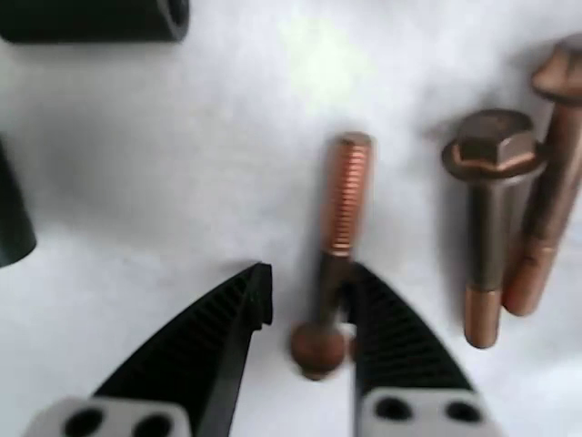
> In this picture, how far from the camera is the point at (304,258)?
4.6 in.
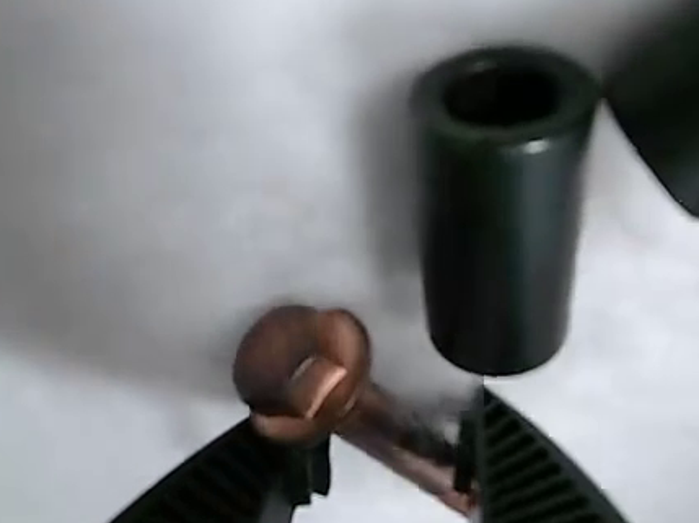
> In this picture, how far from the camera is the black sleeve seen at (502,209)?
2.8 in.
